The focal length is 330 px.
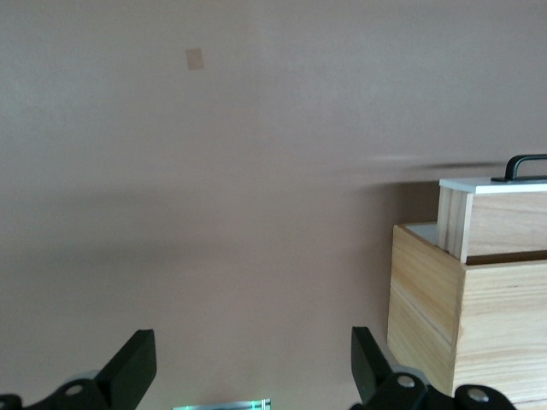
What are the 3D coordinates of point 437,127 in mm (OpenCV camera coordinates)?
(278, -140, 570)

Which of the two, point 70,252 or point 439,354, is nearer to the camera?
point 439,354

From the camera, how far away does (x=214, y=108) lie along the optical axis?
528 mm

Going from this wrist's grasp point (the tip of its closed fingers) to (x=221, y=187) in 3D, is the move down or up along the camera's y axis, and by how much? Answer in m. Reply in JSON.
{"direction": "up", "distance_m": 0.098}

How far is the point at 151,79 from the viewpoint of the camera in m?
0.508

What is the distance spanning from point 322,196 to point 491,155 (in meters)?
0.316

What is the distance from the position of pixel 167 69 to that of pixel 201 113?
0.080m

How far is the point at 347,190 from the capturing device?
0.582 m

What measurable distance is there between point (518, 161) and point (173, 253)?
1.764 feet

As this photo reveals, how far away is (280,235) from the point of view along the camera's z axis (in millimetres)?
589

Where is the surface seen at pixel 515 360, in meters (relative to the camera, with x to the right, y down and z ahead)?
(0.324, 0.205, 0.445)

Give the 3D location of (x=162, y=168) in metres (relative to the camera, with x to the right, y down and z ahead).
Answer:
(-0.186, -0.065, 0.542)

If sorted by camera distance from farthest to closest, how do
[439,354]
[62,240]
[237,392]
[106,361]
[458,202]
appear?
[237,392], [106,361], [62,240], [439,354], [458,202]

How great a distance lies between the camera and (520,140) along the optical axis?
589 millimetres

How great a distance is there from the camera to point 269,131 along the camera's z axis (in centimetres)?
54.5

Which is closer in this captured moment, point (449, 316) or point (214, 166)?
point (449, 316)

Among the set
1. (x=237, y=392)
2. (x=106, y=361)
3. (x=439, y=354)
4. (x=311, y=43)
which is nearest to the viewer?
(x=439, y=354)

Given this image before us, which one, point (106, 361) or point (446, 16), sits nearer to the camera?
point (446, 16)

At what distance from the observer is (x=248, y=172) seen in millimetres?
557

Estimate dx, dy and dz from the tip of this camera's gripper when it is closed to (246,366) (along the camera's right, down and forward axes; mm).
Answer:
(-48, 247, 483)

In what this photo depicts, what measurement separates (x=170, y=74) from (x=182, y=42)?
0.168 ft

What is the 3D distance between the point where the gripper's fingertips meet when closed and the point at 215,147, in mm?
421

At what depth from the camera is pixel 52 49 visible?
1.591 feet

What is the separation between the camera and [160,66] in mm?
505

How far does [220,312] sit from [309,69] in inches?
17.78

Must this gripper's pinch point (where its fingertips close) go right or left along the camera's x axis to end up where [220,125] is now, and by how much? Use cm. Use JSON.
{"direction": "left", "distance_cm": 8.0}

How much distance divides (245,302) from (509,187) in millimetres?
450
